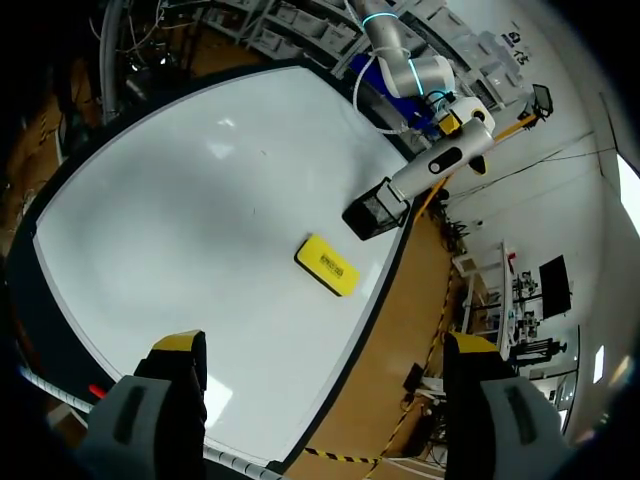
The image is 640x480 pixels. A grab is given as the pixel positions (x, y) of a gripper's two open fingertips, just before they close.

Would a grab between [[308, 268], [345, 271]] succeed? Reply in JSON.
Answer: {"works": false, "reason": "too_narrow"}

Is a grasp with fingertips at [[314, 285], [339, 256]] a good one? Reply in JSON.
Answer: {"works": true}

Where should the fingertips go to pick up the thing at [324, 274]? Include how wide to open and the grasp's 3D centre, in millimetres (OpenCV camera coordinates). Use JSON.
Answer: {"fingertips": [[309, 287], [336, 248]], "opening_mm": 89, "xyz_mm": [-3, 36, 350]}

